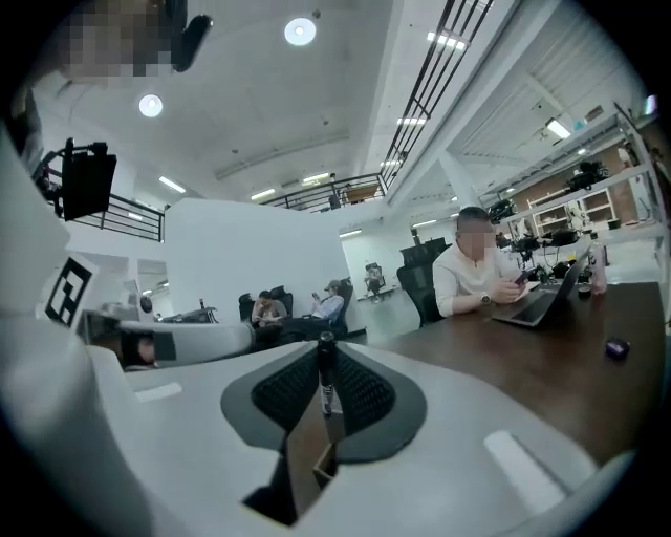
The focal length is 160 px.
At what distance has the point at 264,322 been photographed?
2.04 m

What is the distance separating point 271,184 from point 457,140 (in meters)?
6.95

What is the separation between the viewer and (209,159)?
13.587 ft

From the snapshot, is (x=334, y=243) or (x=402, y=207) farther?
(x=402, y=207)

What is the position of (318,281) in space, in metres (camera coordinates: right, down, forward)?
(-0.233, 0.257, 2.504)

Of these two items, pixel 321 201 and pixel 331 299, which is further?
pixel 321 201

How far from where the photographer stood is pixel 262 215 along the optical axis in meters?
2.69

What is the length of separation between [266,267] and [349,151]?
5786 millimetres

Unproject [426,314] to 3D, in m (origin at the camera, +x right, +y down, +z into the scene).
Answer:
(0.722, 0.376, 1.093)

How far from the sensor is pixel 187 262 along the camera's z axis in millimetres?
2445

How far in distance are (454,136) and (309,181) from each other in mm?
6127

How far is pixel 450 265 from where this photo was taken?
0.73m

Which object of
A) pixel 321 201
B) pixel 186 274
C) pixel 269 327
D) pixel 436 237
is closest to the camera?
pixel 269 327

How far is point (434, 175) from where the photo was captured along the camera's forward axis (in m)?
2.44

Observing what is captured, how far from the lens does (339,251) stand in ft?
8.56

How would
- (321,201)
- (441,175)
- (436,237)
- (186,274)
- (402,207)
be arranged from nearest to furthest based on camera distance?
(186,274), (441,175), (402,207), (321,201), (436,237)

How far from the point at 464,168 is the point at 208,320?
4596mm

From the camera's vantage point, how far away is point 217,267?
8.243 ft

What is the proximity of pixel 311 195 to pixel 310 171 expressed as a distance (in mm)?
2862

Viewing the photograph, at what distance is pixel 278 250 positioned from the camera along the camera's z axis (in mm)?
2609

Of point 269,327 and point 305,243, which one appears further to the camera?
point 305,243

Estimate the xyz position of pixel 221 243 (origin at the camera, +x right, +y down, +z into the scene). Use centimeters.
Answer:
(-206.4, -40.3, 258.1)

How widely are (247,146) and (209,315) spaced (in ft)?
17.72
